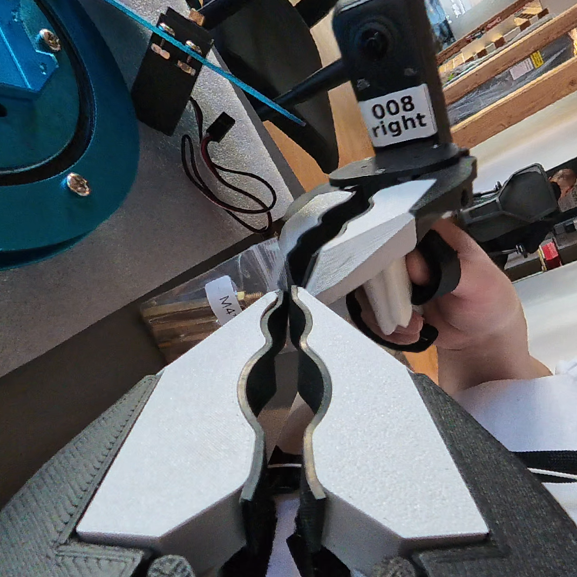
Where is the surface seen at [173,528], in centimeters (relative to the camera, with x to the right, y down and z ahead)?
(-1.7, 3.6, 6.2)

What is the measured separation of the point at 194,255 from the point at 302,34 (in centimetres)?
129.4

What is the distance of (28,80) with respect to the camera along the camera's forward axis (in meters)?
0.119

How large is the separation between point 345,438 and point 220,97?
249 millimetres

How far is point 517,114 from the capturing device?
3.186 m

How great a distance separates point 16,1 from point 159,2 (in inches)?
6.70

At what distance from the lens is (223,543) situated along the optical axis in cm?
6.7

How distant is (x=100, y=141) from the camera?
5.28 inches

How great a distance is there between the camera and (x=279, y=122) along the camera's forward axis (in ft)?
3.579

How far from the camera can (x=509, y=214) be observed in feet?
12.531

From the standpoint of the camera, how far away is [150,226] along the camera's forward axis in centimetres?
18.4

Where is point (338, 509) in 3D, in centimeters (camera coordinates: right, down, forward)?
(0.8, 3.5, 6.6)

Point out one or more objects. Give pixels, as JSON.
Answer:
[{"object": "clear plastic bag", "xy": [186, 319]}]

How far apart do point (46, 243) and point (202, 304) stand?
0.056 metres

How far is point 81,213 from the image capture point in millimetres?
118
